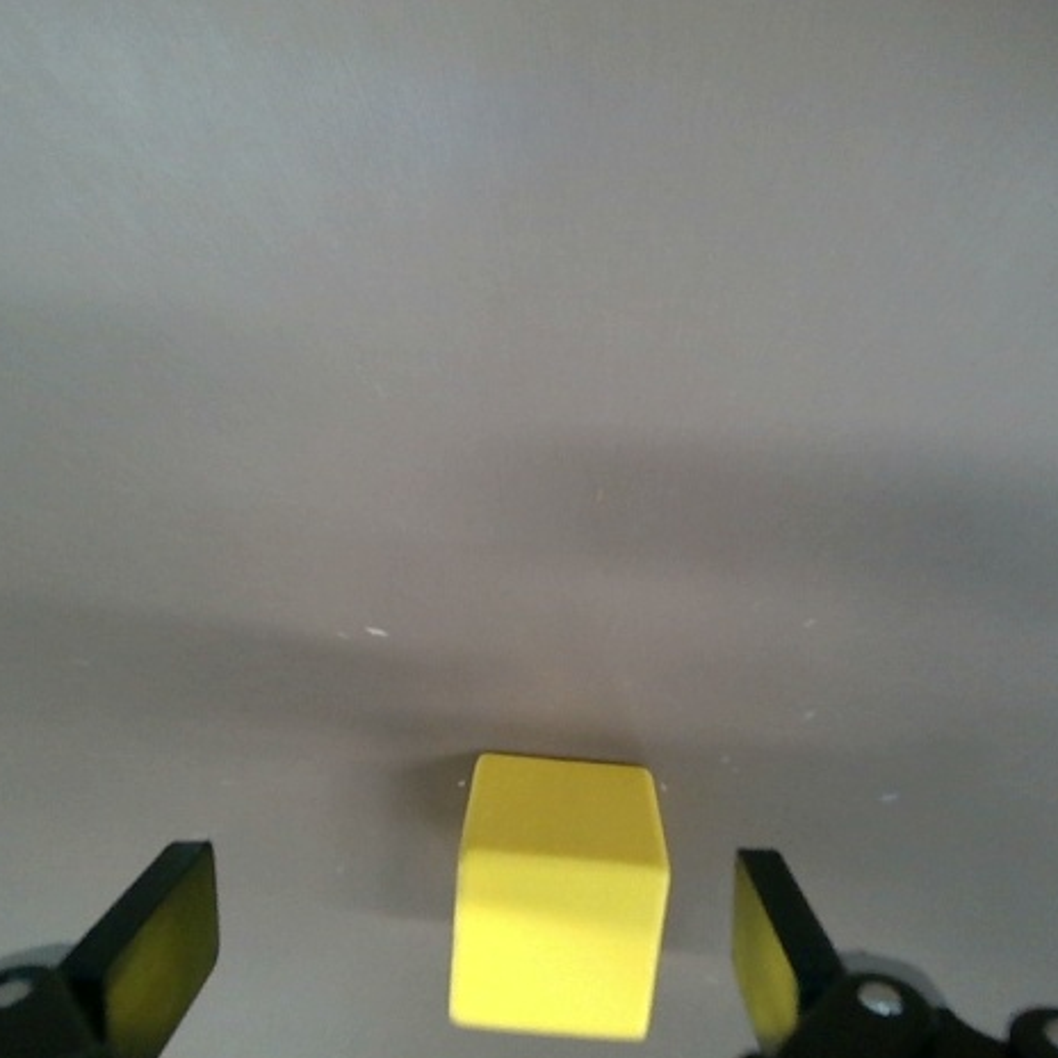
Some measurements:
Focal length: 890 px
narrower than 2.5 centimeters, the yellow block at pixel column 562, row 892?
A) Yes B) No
B
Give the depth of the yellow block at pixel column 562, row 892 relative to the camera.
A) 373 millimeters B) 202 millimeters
B
